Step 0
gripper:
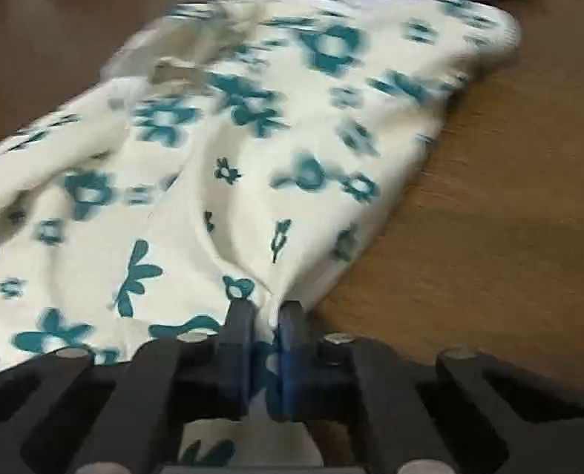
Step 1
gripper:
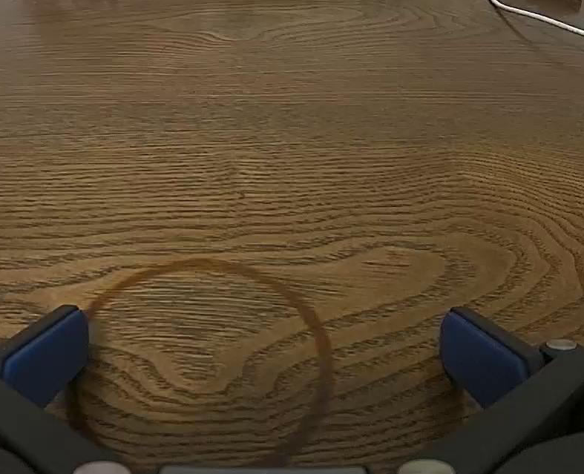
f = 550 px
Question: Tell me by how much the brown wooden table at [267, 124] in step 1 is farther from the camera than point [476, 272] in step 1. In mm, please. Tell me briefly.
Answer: Looks like 61 mm.

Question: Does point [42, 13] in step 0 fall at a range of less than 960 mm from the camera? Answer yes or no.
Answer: yes

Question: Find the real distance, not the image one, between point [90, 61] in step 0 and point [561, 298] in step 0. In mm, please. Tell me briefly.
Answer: It comes to 318 mm.

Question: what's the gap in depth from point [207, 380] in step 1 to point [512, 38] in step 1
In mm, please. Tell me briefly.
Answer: 182 mm, approximately.

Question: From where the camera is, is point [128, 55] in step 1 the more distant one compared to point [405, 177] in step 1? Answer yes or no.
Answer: yes

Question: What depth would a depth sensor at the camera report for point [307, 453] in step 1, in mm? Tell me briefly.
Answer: Estimated at 134 mm.

